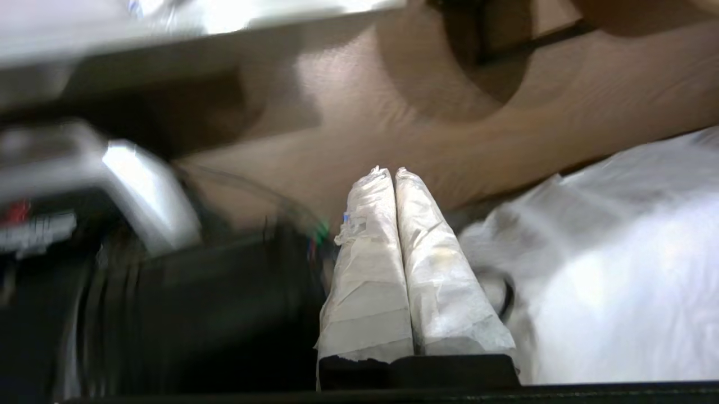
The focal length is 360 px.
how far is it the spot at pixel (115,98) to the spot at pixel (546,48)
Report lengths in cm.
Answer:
120.1 cm
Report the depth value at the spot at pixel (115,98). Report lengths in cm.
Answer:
78.8 cm
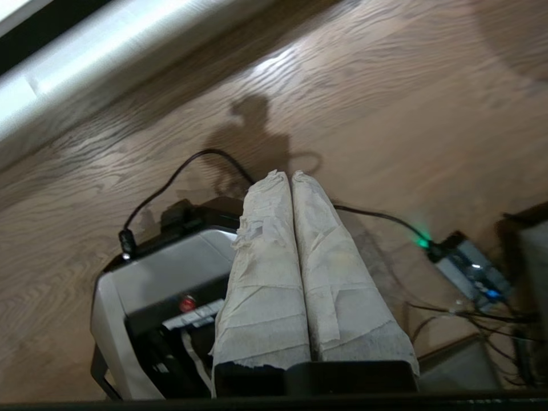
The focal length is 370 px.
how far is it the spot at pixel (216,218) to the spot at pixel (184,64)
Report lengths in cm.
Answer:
36.7 cm
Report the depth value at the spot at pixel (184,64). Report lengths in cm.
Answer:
78.3 cm
